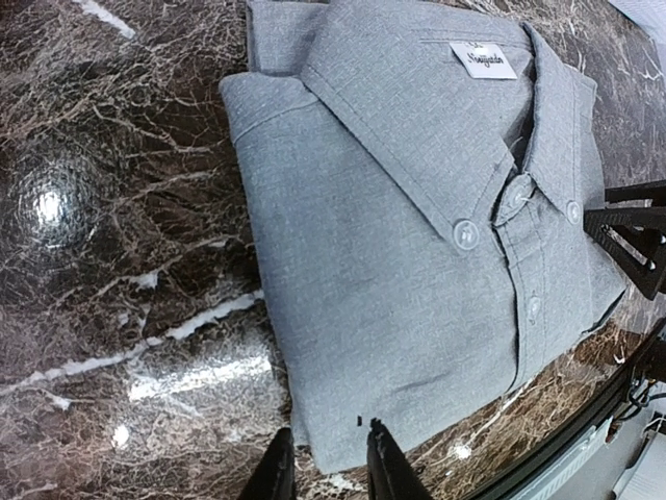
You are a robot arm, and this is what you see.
What's the 3D distance the spot at pixel (x=596, y=73) to the spot at pixel (x=357, y=441), in inches?
Answer:
Roughly 14.7 inches.
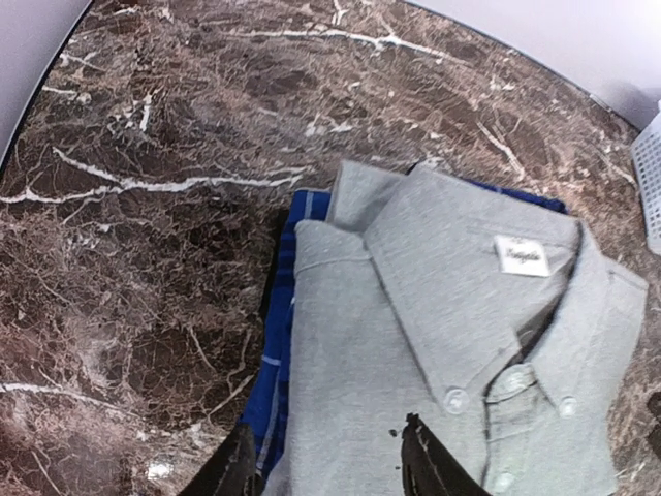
What's the 3D distance the spot at pixel (x=592, y=258) to the spot at pixel (x=118, y=41), in inches?
Answer:
Roughly 17.5 inches.
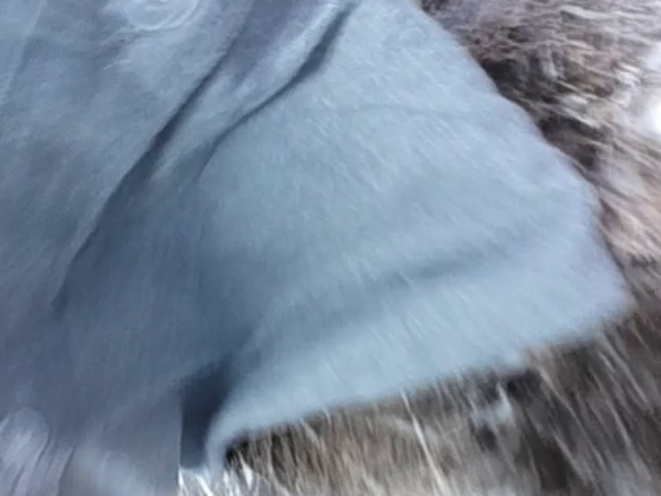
What's the 3D distance the spot at pixel (x=537, y=79) to the spot at pixel (x=417, y=436), in inches?
Answer:
Roughly 3.7 inches.
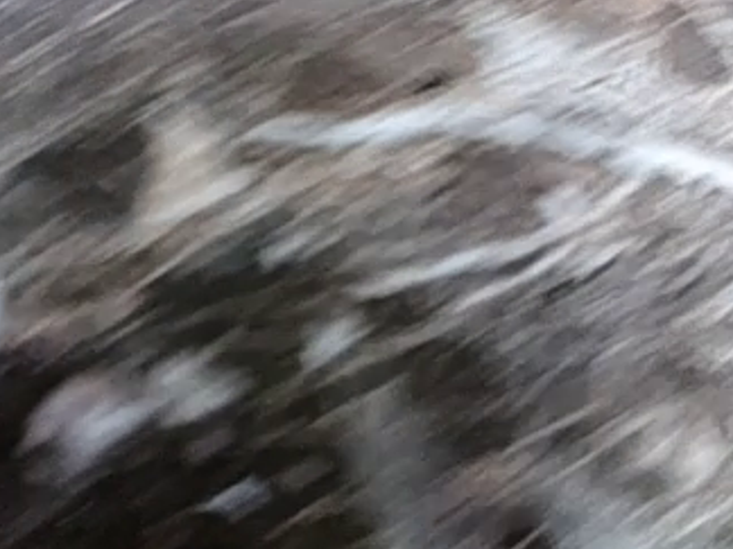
What's the 3D distance the spot at pixel (x=159, y=516) to the spot at pixel (x=168, y=391), in inches?
Answer:
Roughly 0.7 inches.
